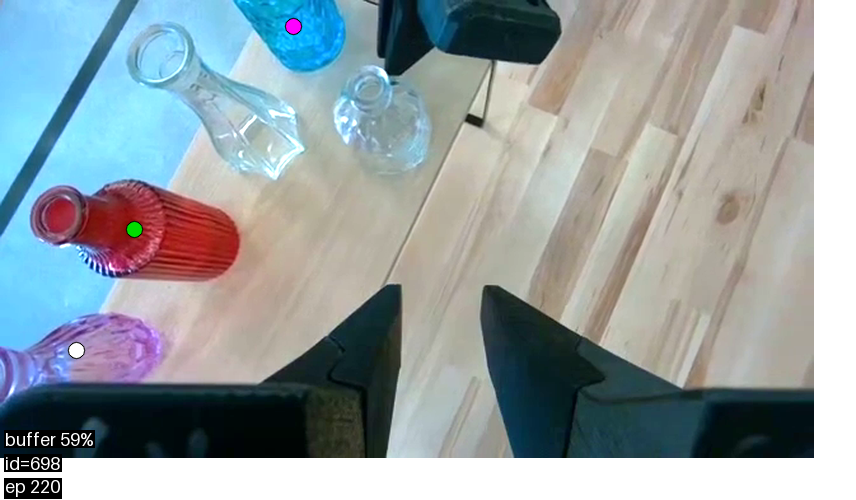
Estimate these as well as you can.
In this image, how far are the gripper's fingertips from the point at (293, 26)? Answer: 25.6 cm.
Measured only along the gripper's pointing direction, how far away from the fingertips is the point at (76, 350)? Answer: 11.0 cm.
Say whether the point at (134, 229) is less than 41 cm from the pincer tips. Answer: Yes.
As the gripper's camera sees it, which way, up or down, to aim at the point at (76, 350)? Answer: Down.
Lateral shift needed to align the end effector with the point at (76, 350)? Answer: 21.1 cm to the left.
